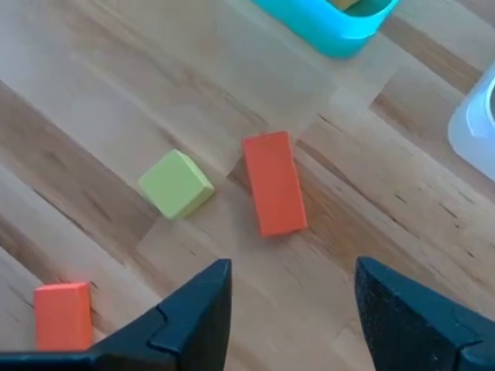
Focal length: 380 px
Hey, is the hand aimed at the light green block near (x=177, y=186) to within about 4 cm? no
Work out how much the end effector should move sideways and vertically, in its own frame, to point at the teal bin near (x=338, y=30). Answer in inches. right by 1.1 and up by 2.9
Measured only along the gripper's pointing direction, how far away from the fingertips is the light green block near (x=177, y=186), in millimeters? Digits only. 111
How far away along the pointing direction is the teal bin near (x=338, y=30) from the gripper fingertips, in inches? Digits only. 4.4
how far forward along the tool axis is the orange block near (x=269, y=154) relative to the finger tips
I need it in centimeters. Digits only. 13.0
